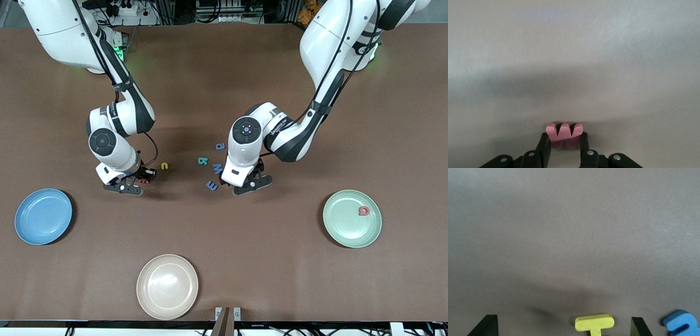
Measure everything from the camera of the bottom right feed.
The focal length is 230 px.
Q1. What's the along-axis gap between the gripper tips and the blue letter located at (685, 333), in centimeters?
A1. 1.7 cm.

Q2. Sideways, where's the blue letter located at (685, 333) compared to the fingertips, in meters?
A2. Right by 0.097 m.

